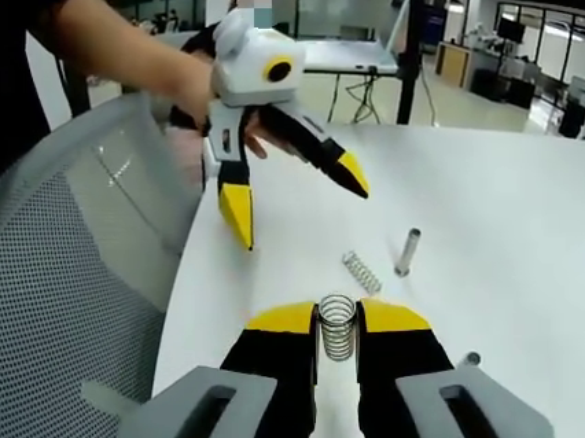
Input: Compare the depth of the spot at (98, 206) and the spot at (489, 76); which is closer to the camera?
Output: the spot at (98, 206)
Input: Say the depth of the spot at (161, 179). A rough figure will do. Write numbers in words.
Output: thirty-three centimetres
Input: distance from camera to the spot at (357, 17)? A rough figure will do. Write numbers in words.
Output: four hundred forty-six centimetres
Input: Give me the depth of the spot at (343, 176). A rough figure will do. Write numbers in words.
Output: twenty-seven centimetres
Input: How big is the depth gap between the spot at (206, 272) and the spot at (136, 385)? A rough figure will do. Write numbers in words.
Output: nine centimetres
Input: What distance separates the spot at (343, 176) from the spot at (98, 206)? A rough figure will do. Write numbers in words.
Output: twenty-four centimetres
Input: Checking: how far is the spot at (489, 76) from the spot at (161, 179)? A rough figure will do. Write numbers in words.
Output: five hundred sixteen centimetres
